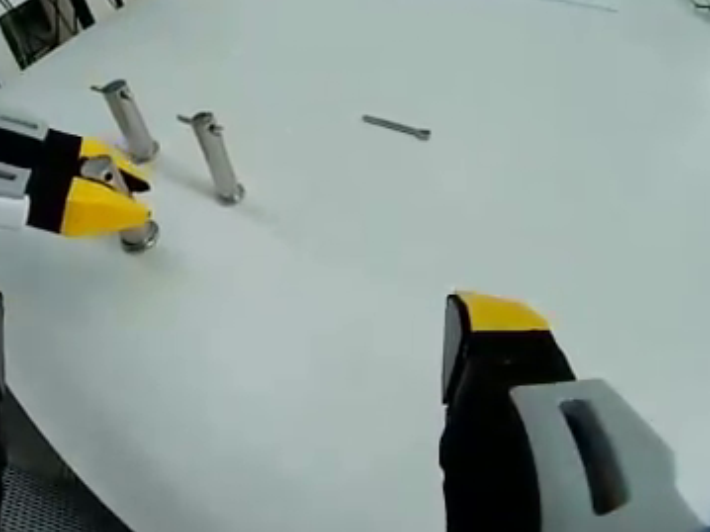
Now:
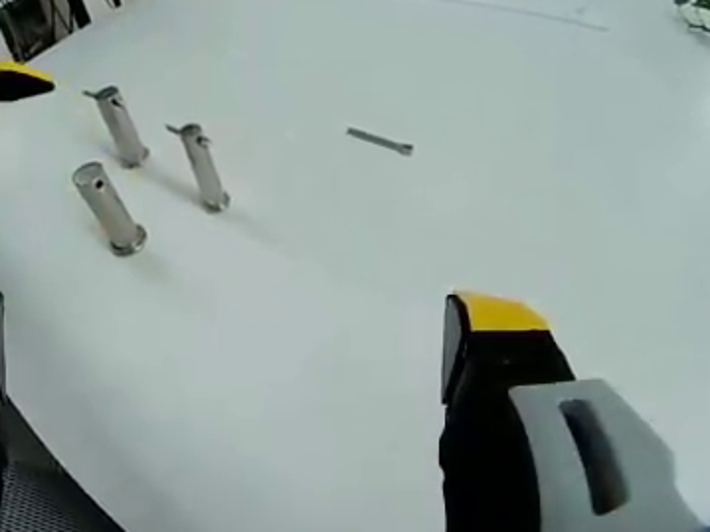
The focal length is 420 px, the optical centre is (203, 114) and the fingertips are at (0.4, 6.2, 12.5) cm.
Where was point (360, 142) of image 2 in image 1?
[375, 128]
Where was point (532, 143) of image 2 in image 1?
[545, 125]
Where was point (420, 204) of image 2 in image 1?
[436, 190]
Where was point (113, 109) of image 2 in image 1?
[122, 103]
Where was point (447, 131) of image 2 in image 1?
[458, 116]
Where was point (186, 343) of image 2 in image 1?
[202, 339]
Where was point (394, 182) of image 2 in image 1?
[407, 170]
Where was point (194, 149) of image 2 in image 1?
[207, 138]
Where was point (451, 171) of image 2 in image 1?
[462, 156]
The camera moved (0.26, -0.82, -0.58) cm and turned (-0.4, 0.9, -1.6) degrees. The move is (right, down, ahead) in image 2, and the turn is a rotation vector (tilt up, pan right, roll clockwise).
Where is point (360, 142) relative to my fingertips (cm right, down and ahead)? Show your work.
In image 1: (375, 128)
Lens distortion: small
With the camera's turn undone = (375, 128) rotated by (0.4, -0.9, 1.6) degrees = (367, 130)
Shift in y = 130 − 142 = -12 px
Pixels from centre = 130 − 114 = 16 px
Depth = (focal length × move down − pixels from centre × move ahead) ÷ shift = (420 × (-0.82) − 16 × (-0.58)) ÷ (-12) = (-344.4 − (-9.28)) ÷ (-12) = -335.12 ÷ (-12) = 27.9 cm
Right of the camera ≈ 11.0 cm
Down from the camera ≈ 1.9 cm
From the fingertips = (right, down, depth) − fingertips = (11.0, 1.9, 27.9) − (0.4, 6.2, 12.5) = (10.6, -4.3, 15.4) cm
Would closing now pinch that exact spot? no
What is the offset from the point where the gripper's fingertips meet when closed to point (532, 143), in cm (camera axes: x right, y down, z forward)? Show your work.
In image 1: (545, 125)
Lens distortion: too large to triangulate
Estimated depth ≈ 23.0 cm
Right of the camera ≈ 23.4 cm
Down from the camera ≈ 2.1 cm
From the fingertips = (right, down, depth) − fingertips = (23.4, 2.1, 23.0) − (0.4, 6.2, 12.5) = (23.0, -4.1, 10.5) cm
Would closing now pinch that exact spot? no
